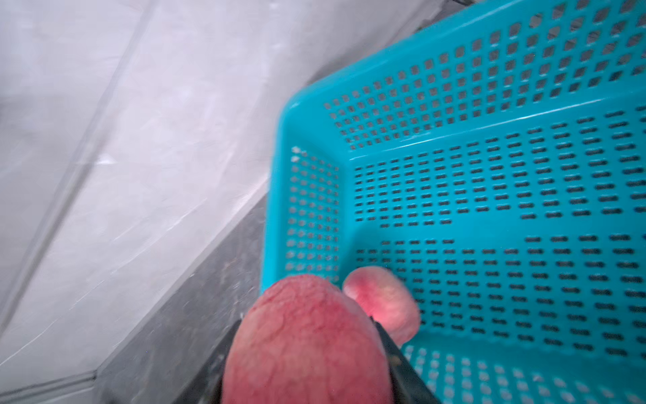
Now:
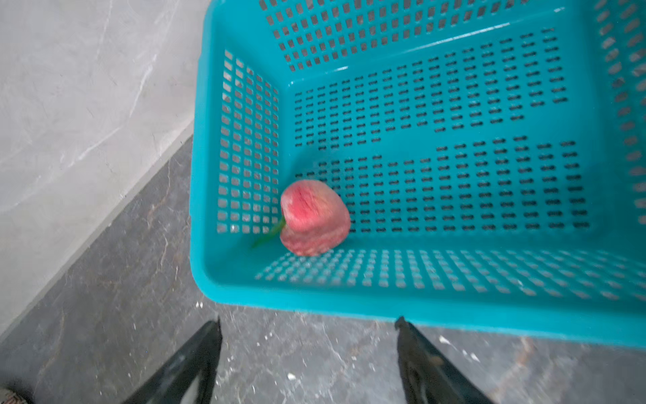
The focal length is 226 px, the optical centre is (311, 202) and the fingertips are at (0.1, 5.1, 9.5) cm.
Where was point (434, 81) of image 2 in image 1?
[516, 161]
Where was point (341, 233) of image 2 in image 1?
[409, 332]
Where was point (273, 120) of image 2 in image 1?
[333, 197]
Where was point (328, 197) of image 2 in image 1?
[394, 293]
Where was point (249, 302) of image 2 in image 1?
out of view
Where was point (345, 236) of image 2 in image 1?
[413, 334]
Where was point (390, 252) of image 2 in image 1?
[471, 362]
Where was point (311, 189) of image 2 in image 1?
[376, 284]
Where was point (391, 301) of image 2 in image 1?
out of view
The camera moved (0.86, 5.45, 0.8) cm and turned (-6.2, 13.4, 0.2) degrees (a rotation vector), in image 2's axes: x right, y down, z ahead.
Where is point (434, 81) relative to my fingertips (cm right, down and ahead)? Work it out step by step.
Same point in image 1: (516, 161)
Lens distortion: small, but non-square pixels can throw off triangulation
Estimated depth ≈ 23.0 cm
Right of the camera ≈ 12.6 cm
Down from the camera ≈ -11.4 cm
Offset = (right, down, depth) - fingertips = (12.6, -11.4, 23.0) - (0.1, 5.1, 9.5) = (12.5, -16.5, 13.5) cm
Would the fingertips close on that exact spot? no
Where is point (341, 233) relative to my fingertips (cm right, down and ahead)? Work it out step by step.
Same point in image 1: (409, 332)
Lens distortion: small, but non-square pixels can throw off triangulation
Estimated depth ≈ 21.0 cm
Right of the camera ≈ 2.8 cm
Down from the camera ≈ 2.7 cm
Offset = (right, down, depth) - fingertips = (2.8, 2.7, 21.0) - (0.1, 5.1, 9.5) = (2.7, -2.4, 11.5) cm
Would the fingertips close on that exact spot? no
